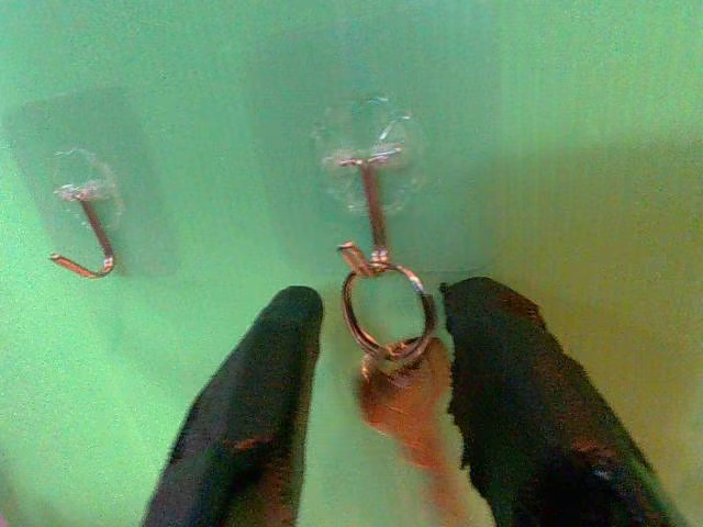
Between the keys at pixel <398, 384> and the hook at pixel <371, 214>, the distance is 4.4 cm.
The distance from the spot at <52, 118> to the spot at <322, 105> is 7.5 cm.
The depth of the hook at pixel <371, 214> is 9.5 cm.
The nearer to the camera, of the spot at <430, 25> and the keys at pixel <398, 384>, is the spot at <430, 25>.
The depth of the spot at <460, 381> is 9.4 cm.
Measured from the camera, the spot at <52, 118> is 11.4 cm away.
